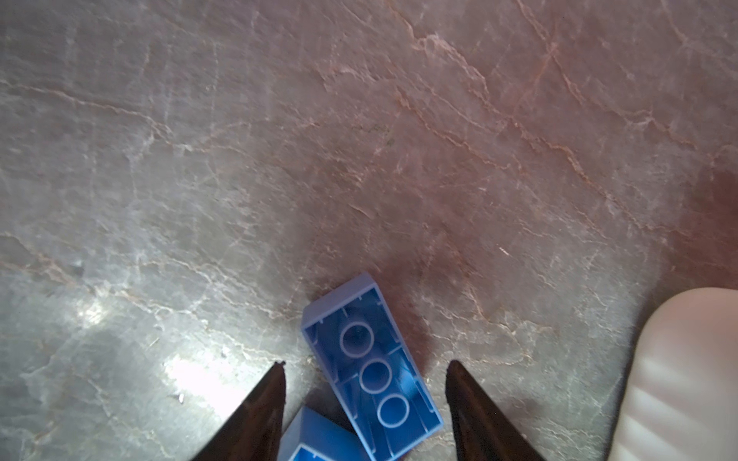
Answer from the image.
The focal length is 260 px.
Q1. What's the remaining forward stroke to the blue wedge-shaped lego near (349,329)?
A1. Still 1.5 centimetres.

